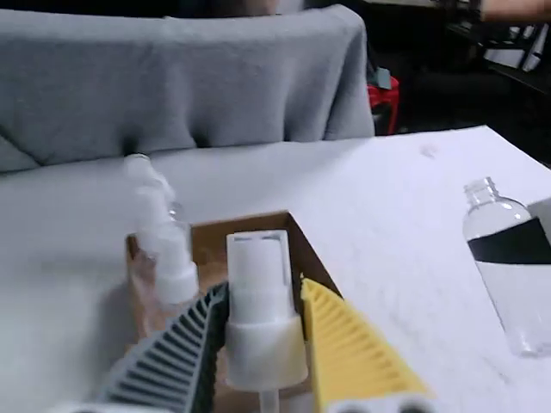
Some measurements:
### For this image, is the camera closer to the spot at pixel (166, 275) or not, when compared with the grey couch near (172, 77)?
yes

### For this image, is the camera closer to the spot at pixel (169, 116) or not, when compared with the spot at pixel (406, 296)?
no

### For this image, is the camera closer to the spot at pixel (350, 169) or not, when compared with the spot at pixel (338, 271)?
no

### For this image, is the camera closer to the spot at pixel (144, 110) or not, when compared with the spot at pixel (508, 379)?
no

### Please compute the straight-line distance between the spot at pixel (338, 271) and the grey couch near (172, 77). A rough figure will do.
27 cm

### what's the real distance the spot at pixel (166, 275) to the spot at pixel (406, 296)
A rough figure will do.
25 cm

### What's the 3D distance the spot at pixel (144, 110) to the spot at pixel (508, 379)? A rough figure will do.
44 cm

